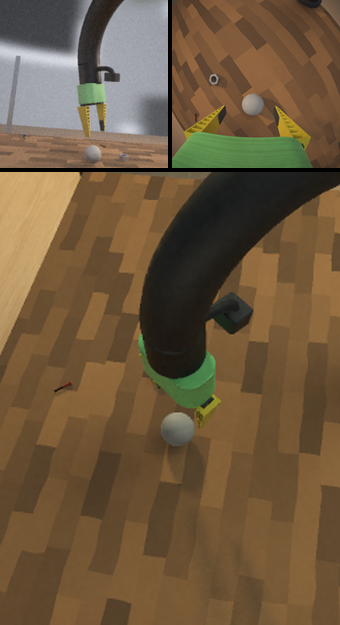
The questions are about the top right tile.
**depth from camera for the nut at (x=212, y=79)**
Roughly 9.3 inches from the viewpoint.

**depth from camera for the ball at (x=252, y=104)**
Roughly 7.3 inches from the viewpoint.

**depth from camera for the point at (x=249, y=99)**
Roughly 7.5 inches from the viewpoint.

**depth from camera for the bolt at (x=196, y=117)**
Roughly 10.1 inches from the viewpoint.

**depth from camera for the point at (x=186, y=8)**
Roughly 9.3 inches from the viewpoint.

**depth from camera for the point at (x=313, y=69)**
Roughly 8.3 inches from the viewpoint.

